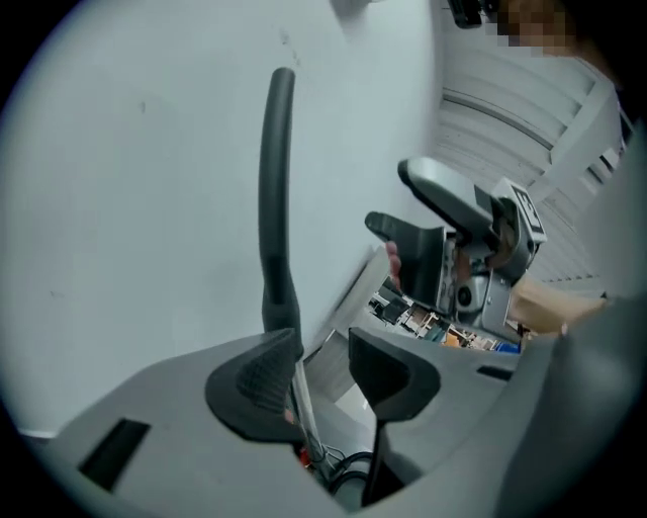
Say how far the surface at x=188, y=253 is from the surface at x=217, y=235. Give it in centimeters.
5.3
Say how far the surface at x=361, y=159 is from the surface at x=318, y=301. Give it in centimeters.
63.9
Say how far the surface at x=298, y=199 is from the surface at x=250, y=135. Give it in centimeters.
15.9
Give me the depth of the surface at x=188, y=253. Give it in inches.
7.2
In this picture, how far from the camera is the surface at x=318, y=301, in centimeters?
75.2
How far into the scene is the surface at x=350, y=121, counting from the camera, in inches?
11.2
